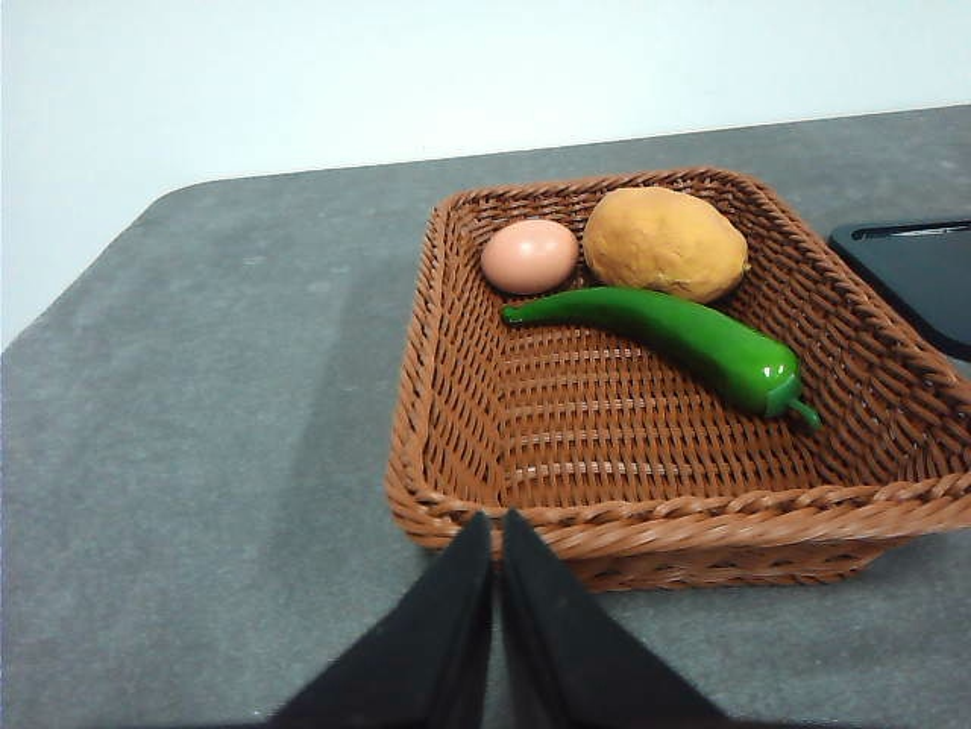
distance from camera to the green pepper?
around 12.6 in
Set the gripper width for the pale pink egg-like fruit at <531, 255>: how wide is it?
around 2.3 in
distance camera the orange round fruit at <666, 243>
around 14.1 in
How far does the wicker basket lie from the point of view of this shot?
around 10.1 in
